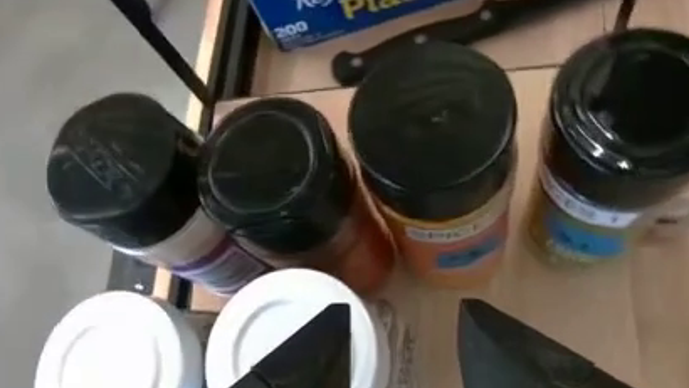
[request] Splitting the image down the middle and listing items per half, on which half's list, right or left, does the black-lidded jar at pixel column 644, row 101 appear?
[reply] right
[request] After rotating this photo by 360 degrees, is the seasoning jar at pixel column 434, row 98 to the left or right of the black-lidded jar at pixel column 644, row 101?
[reply] left
[request] From the wrist camera's view, if the gripper slides left, is it moving toward or away from the white-lidded jar at pixel column 116, row 378?
[reply] toward
[request] In image pixel coordinates, with x growing rightward, does the white-lidded jar at pixel column 116, row 378 have a smaller x value than the seasoning jar at pixel column 434, row 98?
[reply] yes
